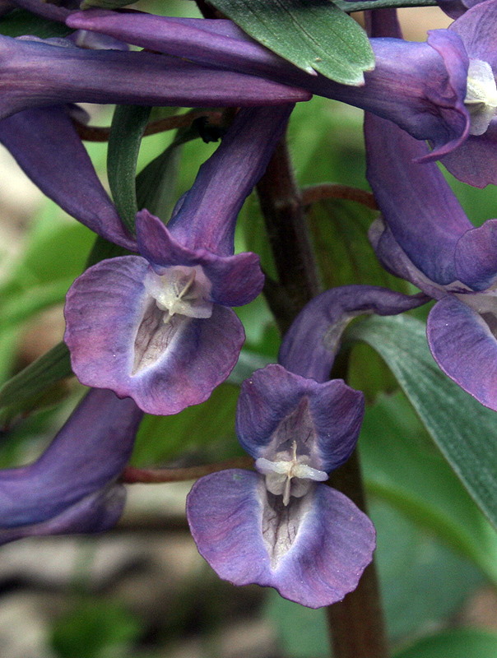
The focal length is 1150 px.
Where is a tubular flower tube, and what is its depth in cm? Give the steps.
Pixel: (383, 92)
Opposite edges: (70, 16), (462, 99)
Size in the image = √((462 − 70)² + (99 − 16)²) = 401 px
Actual size ≈ 2.2 cm
Depth = focal length × actual size ÷ size in the image = 1150 × 2.2 ÷ 401 = 6.3 cm
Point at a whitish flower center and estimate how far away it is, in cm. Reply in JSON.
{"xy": [289, 474], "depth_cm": 6.5}
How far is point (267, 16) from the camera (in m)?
0.064
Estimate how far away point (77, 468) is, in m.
0.079
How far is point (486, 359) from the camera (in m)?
0.063
